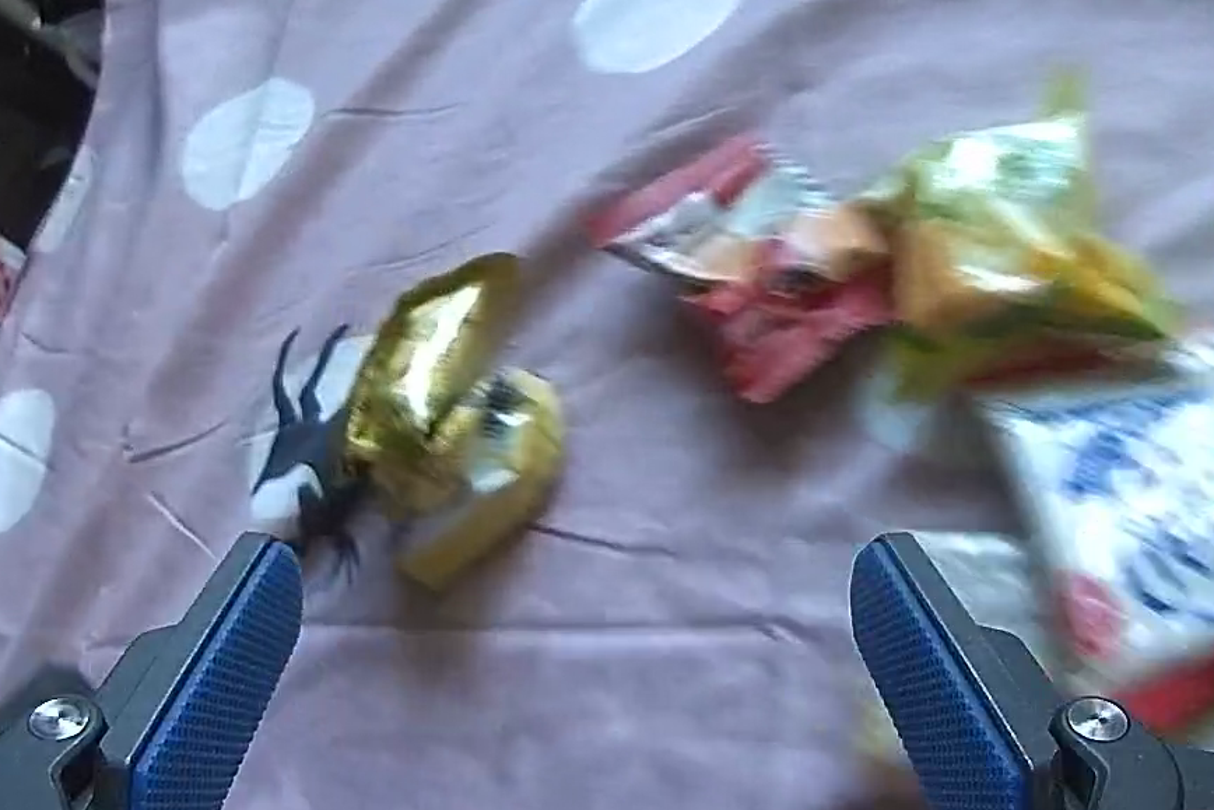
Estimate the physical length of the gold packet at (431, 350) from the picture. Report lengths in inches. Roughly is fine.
3 inches

